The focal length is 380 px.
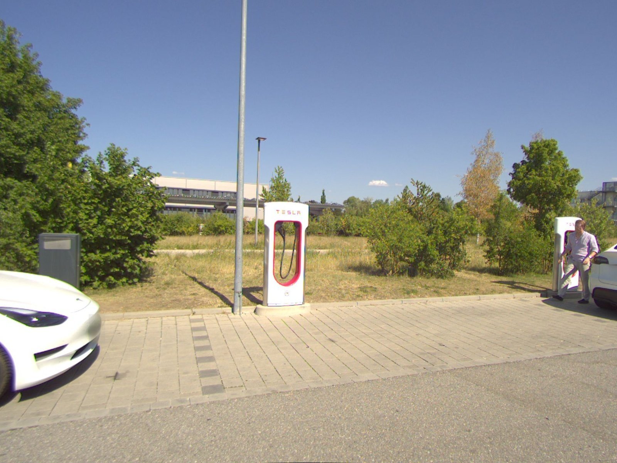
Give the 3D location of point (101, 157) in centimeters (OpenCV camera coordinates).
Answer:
(-437, -149, 805)

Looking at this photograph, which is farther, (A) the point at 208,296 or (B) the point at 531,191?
(B) the point at 531,191

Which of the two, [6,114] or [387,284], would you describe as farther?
[6,114]

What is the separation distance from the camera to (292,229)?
645cm

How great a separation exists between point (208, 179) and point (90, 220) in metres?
63.2

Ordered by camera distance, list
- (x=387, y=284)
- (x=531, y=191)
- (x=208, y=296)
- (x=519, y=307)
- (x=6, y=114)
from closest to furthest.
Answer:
(x=208, y=296) < (x=519, y=307) < (x=387, y=284) < (x=6, y=114) < (x=531, y=191)

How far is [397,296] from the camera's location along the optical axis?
7.59 meters

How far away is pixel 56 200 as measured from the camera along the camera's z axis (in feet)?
23.4

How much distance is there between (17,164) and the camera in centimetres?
895

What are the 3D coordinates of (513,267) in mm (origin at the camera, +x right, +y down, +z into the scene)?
(6564, 1122, 12132)

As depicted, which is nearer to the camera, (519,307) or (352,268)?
(519,307)

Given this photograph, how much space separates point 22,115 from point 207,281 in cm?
593

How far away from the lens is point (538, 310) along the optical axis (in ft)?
23.7

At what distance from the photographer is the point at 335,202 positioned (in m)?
53.3

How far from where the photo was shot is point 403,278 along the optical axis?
371 inches

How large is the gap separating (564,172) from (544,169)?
0.80 m

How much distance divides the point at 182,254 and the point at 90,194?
5.90m

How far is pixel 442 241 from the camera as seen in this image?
33.6ft

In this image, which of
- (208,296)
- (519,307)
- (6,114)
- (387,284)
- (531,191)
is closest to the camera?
(208,296)

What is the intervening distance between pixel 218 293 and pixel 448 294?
15.5 feet

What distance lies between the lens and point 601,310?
7425mm

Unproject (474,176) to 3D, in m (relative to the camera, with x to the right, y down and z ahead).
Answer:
(12.89, -4.07, 29.41)

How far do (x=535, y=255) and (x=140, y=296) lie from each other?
36.2ft
